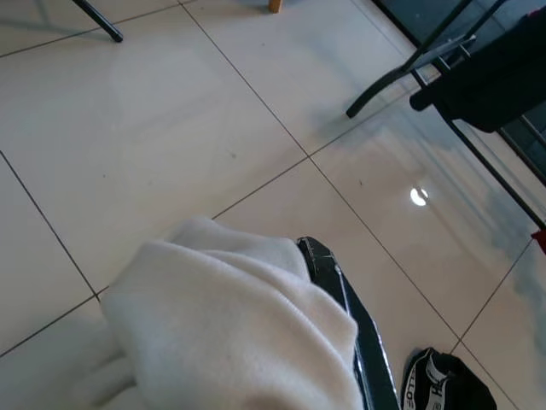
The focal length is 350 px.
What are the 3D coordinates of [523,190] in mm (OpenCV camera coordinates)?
(822, -52, 1119)

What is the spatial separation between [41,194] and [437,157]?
1.04m

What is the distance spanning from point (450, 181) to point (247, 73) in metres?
0.68

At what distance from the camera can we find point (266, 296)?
6.8cm

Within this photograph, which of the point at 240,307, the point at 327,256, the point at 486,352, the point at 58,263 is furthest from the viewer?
the point at 486,352

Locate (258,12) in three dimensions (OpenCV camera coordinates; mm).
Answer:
(-48, -589, 1041)

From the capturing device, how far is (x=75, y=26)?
0.85 metres

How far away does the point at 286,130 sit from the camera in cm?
91.7

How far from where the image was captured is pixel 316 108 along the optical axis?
38.31 inches

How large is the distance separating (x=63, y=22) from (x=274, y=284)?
104.4 cm

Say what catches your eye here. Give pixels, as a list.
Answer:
- white cloth (231, 333)

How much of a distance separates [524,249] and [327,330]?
1211 millimetres

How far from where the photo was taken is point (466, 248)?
36.93 inches

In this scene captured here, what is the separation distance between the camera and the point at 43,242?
0.66 meters

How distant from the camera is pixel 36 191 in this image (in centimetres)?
68.8

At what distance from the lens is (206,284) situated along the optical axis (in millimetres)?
70

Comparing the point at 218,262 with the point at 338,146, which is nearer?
the point at 218,262

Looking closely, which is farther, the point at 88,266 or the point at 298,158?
the point at 298,158
